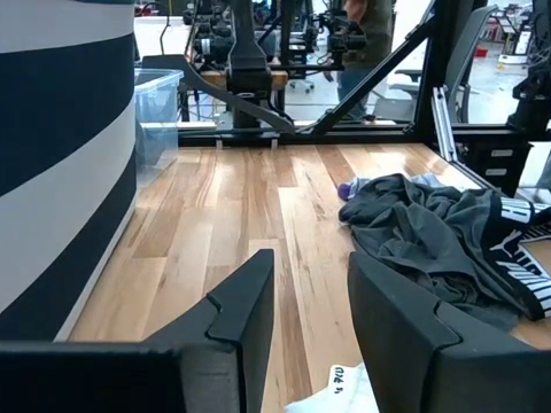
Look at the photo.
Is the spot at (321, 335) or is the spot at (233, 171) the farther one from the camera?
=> The spot at (233, 171).
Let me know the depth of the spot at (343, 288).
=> 366 mm.
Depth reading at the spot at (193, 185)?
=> 591 mm.
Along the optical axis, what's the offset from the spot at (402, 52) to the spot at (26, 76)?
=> -523 mm.
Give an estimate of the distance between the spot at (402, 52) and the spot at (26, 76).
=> 691 mm.
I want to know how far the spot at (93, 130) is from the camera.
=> 305 mm.
